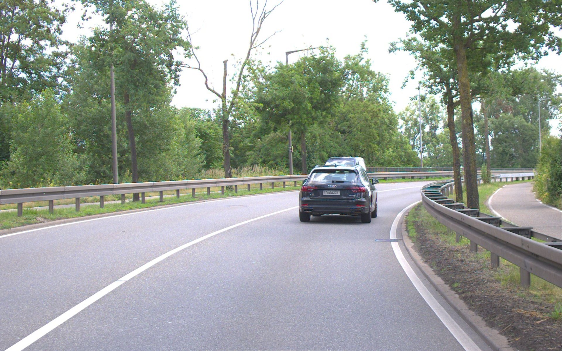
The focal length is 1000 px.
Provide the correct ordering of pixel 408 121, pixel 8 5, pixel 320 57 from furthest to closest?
pixel 408 121 → pixel 8 5 → pixel 320 57

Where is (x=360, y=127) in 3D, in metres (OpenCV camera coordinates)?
(5.81, -3.16, 71.93)

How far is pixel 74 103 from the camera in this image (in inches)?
1931

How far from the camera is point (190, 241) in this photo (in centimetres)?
1821

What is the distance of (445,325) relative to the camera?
940 centimetres

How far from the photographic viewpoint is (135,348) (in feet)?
26.3

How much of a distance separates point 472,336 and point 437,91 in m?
23.5

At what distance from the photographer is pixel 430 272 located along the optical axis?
13.6 metres

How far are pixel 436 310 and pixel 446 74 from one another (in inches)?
849

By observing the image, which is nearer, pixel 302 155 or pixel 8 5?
pixel 8 5

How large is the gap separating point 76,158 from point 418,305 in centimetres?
3354

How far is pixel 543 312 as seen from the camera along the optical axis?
357 inches

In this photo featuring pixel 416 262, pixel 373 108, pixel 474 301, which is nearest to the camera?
pixel 474 301

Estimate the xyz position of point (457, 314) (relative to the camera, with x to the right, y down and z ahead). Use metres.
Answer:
(1.78, 1.41, 9.98)

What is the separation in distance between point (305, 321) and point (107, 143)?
39390 mm

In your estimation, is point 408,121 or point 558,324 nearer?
point 558,324

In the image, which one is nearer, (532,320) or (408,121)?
(532,320)

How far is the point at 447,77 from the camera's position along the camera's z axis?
3172 centimetres

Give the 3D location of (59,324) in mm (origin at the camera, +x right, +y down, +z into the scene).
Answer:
(-1966, 1354, 8972)

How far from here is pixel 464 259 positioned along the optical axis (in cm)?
1388

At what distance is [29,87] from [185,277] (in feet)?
159

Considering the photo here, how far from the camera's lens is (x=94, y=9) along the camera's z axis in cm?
3393

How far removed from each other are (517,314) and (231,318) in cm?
267
